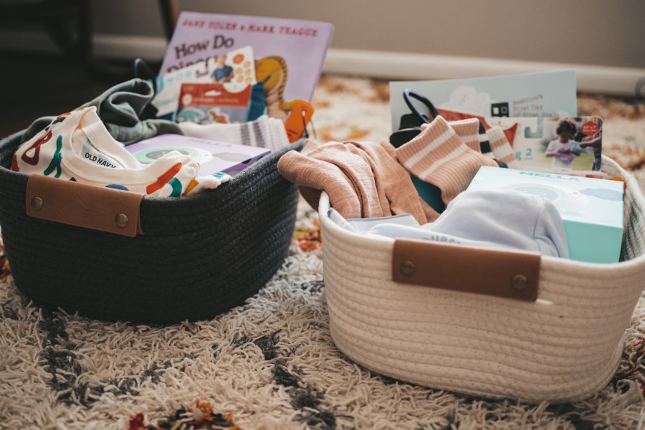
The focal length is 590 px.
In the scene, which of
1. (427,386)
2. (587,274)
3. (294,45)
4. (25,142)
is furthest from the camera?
(294,45)

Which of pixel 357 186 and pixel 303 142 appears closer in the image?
pixel 357 186

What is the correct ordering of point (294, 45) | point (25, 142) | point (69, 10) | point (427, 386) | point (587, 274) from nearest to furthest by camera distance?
point (587, 274)
point (427, 386)
point (25, 142)
point (294, 45)
point (69, 10)

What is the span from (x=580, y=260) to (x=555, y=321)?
0.09 meters

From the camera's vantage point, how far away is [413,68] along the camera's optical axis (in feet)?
6.37

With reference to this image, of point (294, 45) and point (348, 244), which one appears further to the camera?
point (294, 45)

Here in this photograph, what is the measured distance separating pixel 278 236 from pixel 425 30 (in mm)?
1220

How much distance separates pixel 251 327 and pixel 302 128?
1.18ft

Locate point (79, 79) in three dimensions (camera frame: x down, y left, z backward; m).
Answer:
(-0.45, 0.82, -1.98)

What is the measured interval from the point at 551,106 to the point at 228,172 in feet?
1.68

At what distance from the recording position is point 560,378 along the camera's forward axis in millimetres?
652

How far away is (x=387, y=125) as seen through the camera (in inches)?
61.2

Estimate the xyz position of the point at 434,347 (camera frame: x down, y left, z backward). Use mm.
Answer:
(153, -129, -678)

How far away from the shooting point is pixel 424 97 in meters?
0.94

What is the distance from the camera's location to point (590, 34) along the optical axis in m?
1.75

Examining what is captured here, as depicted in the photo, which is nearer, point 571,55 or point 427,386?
point 427,386

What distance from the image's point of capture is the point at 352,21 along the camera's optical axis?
6.37 feet

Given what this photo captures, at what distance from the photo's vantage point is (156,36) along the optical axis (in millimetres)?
2121

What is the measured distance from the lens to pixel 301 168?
0.79 m

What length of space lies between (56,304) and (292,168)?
38 centimetres

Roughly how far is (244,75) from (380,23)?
3.16 ft

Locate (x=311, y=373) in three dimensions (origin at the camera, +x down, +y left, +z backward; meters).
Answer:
(0.19, 0.01, -0.73)

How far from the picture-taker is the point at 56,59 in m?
2.17
